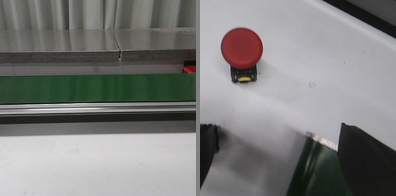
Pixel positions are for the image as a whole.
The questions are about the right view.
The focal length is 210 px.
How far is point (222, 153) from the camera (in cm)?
24.4
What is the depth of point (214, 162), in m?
0.24
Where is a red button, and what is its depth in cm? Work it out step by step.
Position in the image: (242, 48)
Edges: (222, 56), (262, 53)
Apparent span = √((262 − 222)² + (56 − 53)²) = 40 px
True span ≈ 3.7 cm
Distance = focal length × true span / apparent span = 210 × 3.7 / 40 = 19.4 cm
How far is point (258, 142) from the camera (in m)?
0.25
